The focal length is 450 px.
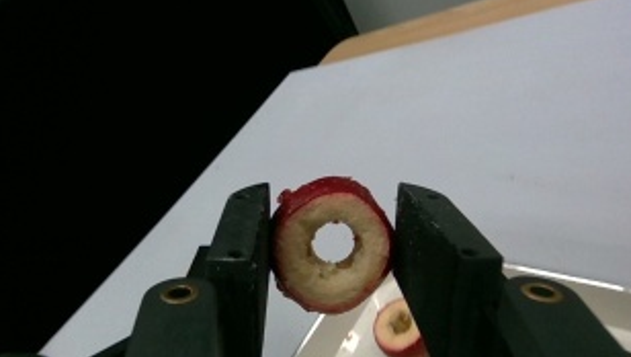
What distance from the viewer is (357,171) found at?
0.348 meters

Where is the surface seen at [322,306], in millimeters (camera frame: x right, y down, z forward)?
(1, 28, 96)

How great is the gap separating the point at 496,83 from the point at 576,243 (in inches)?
6.20

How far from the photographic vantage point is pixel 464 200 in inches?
10.25

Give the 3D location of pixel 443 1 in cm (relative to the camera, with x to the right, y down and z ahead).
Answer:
(43.6, -60.7, 156.1)

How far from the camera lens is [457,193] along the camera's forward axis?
0.266 meters

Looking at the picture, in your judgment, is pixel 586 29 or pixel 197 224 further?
pixel 197 224

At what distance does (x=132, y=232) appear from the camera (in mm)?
1291

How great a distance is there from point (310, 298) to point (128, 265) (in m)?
0.439

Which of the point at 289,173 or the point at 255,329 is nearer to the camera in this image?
the point at 255,329

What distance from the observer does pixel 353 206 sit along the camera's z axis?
3.76 inches

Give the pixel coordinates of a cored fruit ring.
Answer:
[332,247]

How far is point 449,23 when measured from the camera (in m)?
0.476

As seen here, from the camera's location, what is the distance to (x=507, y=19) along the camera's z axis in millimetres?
404

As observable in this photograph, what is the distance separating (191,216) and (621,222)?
15.20 inches

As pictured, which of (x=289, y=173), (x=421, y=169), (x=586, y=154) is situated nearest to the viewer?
(x=586, y=154)

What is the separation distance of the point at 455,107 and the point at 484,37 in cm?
9.0

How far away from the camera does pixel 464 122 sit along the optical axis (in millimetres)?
315
